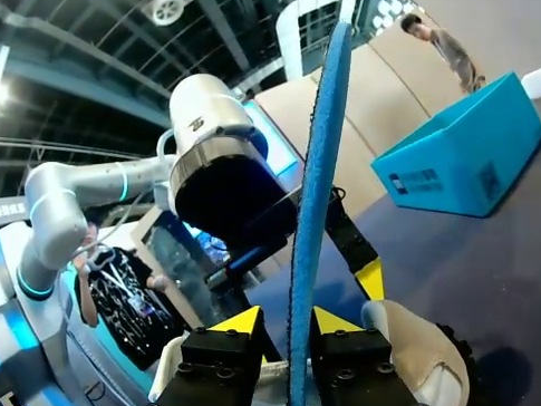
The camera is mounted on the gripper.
Report the point-to-point distance between pixel <379, 127> and pixel <182, 277>. I need it in m. A rough figure will do. Tell me briefly.
Around 2.6m.
Would pixel <177, 205> be more than 0.06m from the camera in this shot? Write 1 for yes and 0 for no.
1
What's the straight distance from pixel <137, 87> over to pixel <152, 94> in m? A rough figure will do. Tell me briefly.
They're about 0.4m apart.
Please report the distance between the lens and pixel <152, 94>. I need it in m. A rough figure will do. Tell me briefly.
Looks like 4.4m.
Need depth of pixel <379, 127> from the camera. I need it in m. A rough figure will do. Tell me briefly.
Around 2.0m.
Check whether the distance from the camera to pixel <182, 277> is below 1.2m. Write 1 for yes and 0 for no.
0
Work out how far pixel <137, 87> is from the camera's viewpoint. I need it in m. A rough figure will do. Tell me briefly.
It's about 4.0m away.
Camera-to-pixel <292, 86> range in m? A rough figure will do. Tell me briefly.
I'd say 2.0m.
